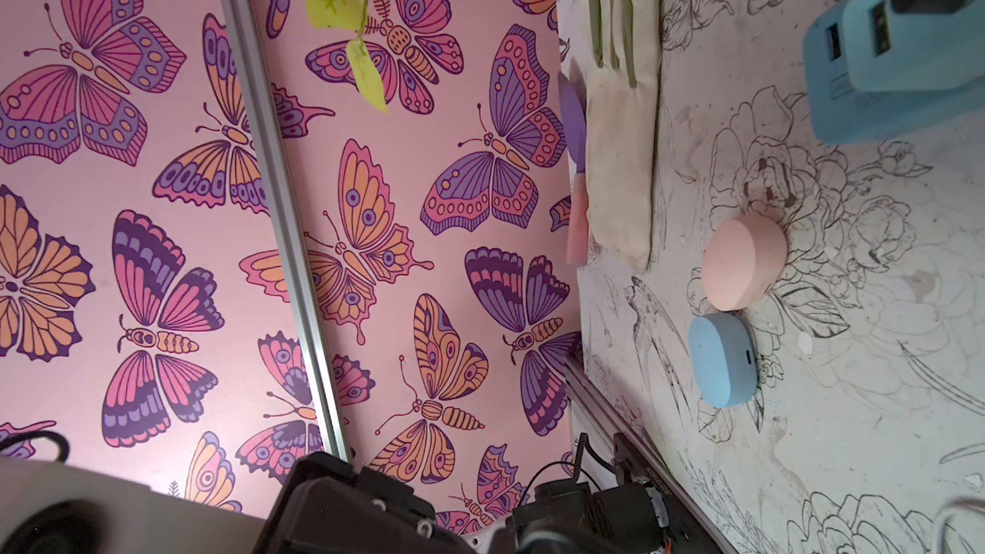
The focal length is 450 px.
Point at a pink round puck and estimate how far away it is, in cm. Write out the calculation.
Position in the image: (743, 261)
Edge pixels: (708, 244), (775, 280)
Size in pixels = √((775 − 708)² + (280 − 244)²) = 76 px
Real size ≈ 4.3 cm
Distance = focal length × real size / size in pixels = 450 × 4.3 / 76 = 25.5 cm
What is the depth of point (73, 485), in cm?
10.0
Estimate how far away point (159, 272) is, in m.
0.616
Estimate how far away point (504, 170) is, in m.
0.674
